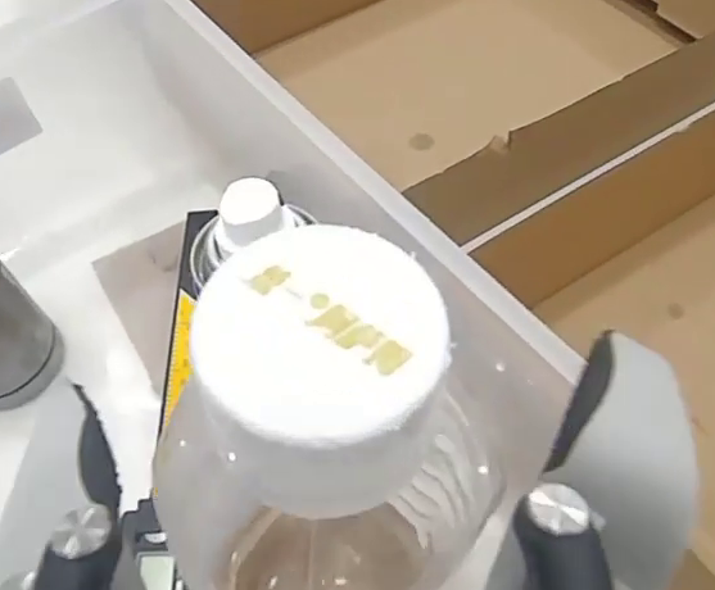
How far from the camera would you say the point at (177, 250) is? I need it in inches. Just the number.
12.4

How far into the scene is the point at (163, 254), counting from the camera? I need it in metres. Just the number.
0.315

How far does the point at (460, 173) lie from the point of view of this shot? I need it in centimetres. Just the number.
26.7

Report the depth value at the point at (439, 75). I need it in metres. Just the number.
0.401

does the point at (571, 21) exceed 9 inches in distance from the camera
Yes

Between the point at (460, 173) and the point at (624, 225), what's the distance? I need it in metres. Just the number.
0.086

